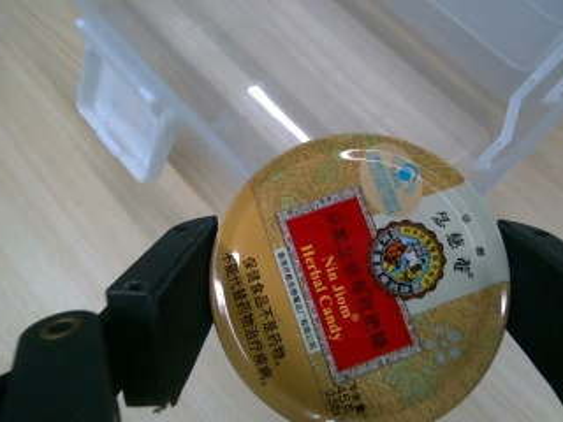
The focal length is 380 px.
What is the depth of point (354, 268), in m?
0.08
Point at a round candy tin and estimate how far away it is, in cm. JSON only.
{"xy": [359, 264], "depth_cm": 7.6}
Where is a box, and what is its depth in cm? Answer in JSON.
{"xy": [454, 74], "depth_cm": 30.6}
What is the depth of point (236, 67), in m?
0.30
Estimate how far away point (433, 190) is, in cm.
7.9
